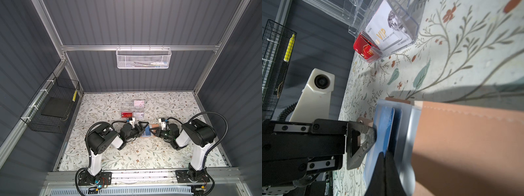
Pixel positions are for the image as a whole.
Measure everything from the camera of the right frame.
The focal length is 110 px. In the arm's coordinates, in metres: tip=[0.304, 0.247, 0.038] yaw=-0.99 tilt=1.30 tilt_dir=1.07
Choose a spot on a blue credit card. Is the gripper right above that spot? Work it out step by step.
Blue credit card: pixel (386, 125)
Going straight down, the gripper lands at: (399, 158)
Error right in the picture ≈ -0.002 m
Error up in the picture ≈ 0.028 m
Picture right, in the arm's axes = (cos(yaw), sin(yaw)) = (cos(-0.99), sin(-0.99)) = (0.549, -0.836)
Picture up, in the arm's axes = (-sin(yaw), cos(yaw)) = (0.836, 0.549)
Move = error right · picture right + error up · picture up = -0.002 · (0.549, -0.836) + 0.028 · (0.836, 0.549) = (0.022, 0.017) m
New position = tip + move = (0.304, 0.247) + (0.022, 0.017) = (0.326, 0.264) m
Length of the move = √(0.022² + 0.017²) = 0.028 m
Lined up (within 0.02 m)? 0.028 ≥ 0.02, so no
